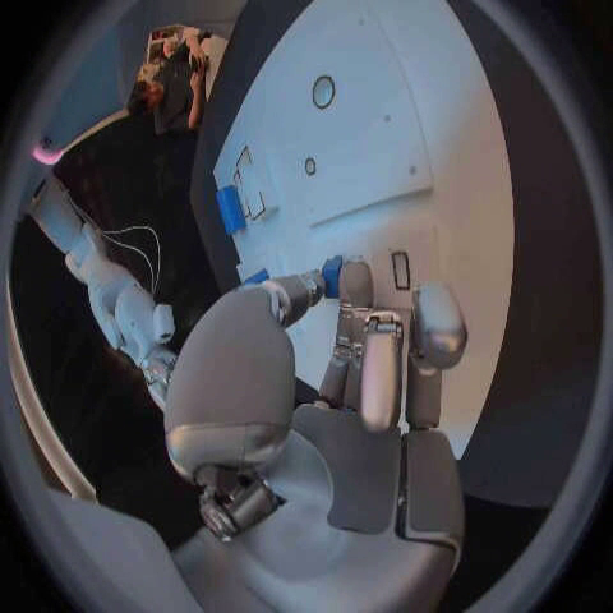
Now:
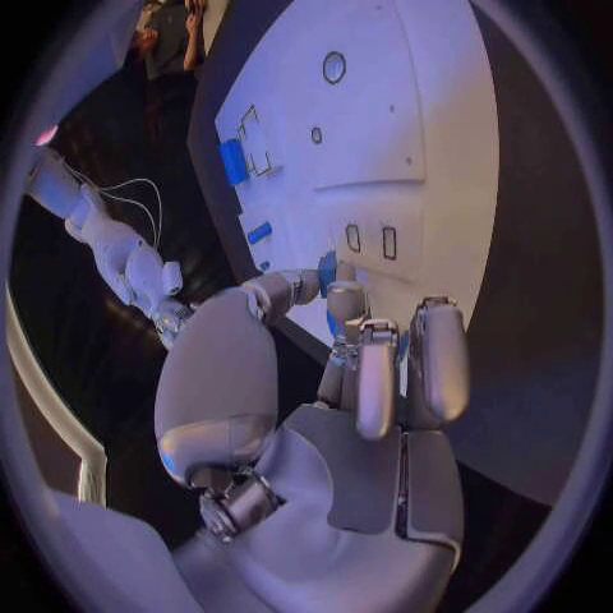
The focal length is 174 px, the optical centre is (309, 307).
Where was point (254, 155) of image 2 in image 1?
[249, 198]
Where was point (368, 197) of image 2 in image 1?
[371, 222]
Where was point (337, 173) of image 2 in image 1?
[335, 201]
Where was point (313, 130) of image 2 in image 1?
[307, 162]
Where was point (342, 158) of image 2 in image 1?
[340, 185]
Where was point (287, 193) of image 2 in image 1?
[284, 235]
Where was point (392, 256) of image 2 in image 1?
[406, 285]
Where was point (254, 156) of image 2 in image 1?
[249, 199]
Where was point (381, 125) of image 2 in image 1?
[378, 138]
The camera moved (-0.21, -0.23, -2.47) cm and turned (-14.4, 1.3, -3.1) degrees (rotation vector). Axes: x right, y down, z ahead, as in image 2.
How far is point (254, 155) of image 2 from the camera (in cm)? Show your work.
Match in image 1: (249, 198)
Lens distortion: too large to triangulate
Estimated depth ≈ 18.0 cm
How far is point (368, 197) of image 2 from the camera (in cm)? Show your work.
Match in image 1: (371, 222)
Lens distortion: too large to triangulate
Estimated depth ≈ 12.6 cm
